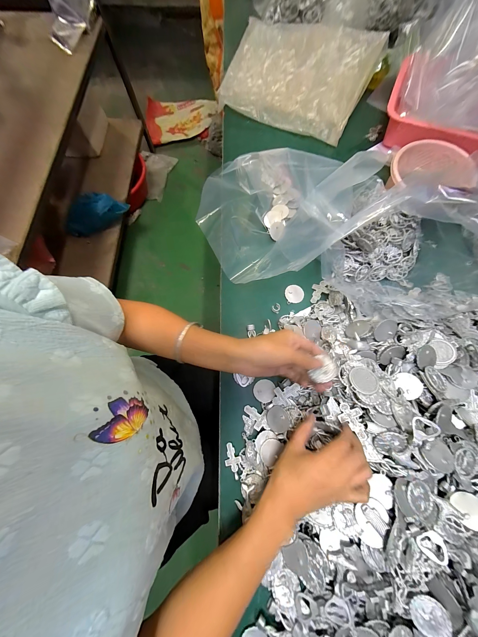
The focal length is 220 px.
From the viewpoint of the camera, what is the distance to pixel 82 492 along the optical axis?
163 millimetres

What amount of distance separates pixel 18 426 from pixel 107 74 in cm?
243.1

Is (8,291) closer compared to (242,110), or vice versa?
(8,291)

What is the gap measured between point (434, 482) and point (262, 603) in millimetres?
281

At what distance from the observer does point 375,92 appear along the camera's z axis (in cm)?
55.6

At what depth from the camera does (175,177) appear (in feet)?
4.500

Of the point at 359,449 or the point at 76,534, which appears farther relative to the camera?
the point at 359,449

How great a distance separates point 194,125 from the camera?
138.5 centimetres

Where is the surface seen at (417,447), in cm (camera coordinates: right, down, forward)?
(22.4, 16.1, 27.3)

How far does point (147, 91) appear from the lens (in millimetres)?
1685

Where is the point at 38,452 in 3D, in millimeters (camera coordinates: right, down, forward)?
(-138, 92, 150)

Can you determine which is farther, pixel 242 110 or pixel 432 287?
pixel 242 110

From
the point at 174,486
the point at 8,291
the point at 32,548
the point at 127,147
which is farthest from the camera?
the point at 127,147

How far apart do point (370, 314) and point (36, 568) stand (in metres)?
0.458

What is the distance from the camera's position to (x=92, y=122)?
1147mm

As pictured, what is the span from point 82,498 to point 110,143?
1597 mm

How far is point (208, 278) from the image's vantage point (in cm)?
119.5

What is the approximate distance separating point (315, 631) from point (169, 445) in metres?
0.300

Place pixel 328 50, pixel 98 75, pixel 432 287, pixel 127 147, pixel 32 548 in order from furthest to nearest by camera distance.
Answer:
pixel 98 75 → pixel 127 147 → pixel 328 50 → pixel 432 287 → pixel 32 548

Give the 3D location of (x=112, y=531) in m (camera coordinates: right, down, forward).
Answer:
(-0.096, 0.161, 0.165)

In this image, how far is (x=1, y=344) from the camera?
0.163 metres

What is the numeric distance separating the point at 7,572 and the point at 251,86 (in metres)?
0.841

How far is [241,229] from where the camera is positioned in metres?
0.428
